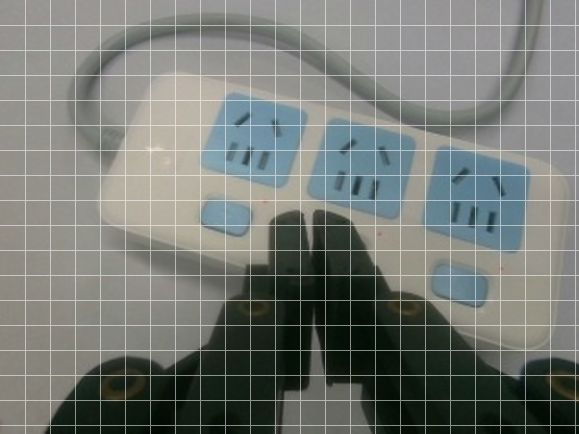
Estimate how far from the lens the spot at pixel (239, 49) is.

19.6 cm

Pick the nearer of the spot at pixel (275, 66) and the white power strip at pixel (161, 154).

the white power strip at pixel (161, 154)

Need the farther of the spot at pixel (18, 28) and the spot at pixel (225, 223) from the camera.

the spot at pixel (18, 28)

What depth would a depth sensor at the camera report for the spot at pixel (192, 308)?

15.9 cm

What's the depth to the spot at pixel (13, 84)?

19.0 cm

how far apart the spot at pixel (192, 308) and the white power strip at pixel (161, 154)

6.3 cm

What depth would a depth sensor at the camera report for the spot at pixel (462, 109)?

18.5 cm

